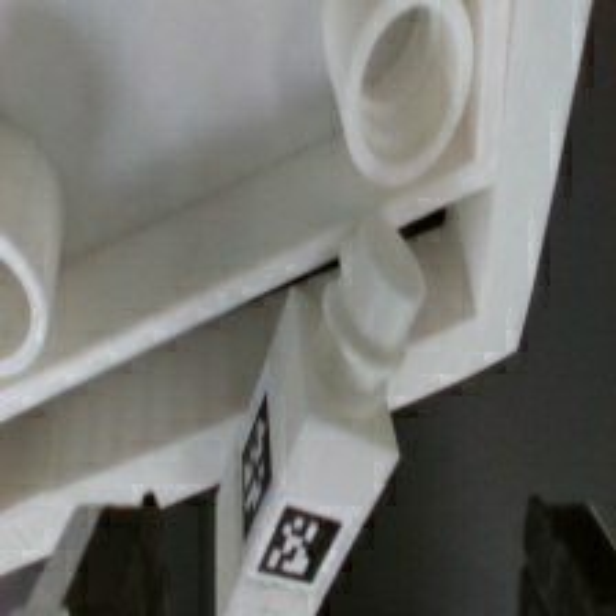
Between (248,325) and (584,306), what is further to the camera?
(584,306)

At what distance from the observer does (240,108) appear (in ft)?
0.430

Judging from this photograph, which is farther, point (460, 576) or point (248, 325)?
point (460, 576)

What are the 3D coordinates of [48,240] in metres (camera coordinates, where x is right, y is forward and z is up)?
(-0.071, 0.118, 0.010)

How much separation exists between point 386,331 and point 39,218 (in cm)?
9.3

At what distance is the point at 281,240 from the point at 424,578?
235mm

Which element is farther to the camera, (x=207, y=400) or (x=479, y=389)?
(x=479, y=389)

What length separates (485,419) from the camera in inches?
9.40

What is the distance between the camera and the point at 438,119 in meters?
0.117

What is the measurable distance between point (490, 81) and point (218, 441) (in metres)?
0.109

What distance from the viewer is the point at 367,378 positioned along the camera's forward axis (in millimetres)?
116

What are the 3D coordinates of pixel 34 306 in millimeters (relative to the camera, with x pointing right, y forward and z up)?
(-73, 114, 0)

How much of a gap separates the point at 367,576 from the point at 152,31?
9.30 inches

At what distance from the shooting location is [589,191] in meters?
0.182

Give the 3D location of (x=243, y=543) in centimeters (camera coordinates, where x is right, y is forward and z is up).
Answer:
(-2.2, 14.0, -4.3)

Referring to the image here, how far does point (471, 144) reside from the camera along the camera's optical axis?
0.401ft

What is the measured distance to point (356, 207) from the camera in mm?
125

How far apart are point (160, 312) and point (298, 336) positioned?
0.040m

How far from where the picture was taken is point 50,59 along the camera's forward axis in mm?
115

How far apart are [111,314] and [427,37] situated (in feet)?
0.336

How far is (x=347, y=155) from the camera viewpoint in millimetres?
134

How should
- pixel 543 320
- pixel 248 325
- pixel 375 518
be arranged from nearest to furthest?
pixel 248 325 → pixel 543 320 → pixel 375 518

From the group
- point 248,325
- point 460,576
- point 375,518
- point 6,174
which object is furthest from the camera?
point 460,576
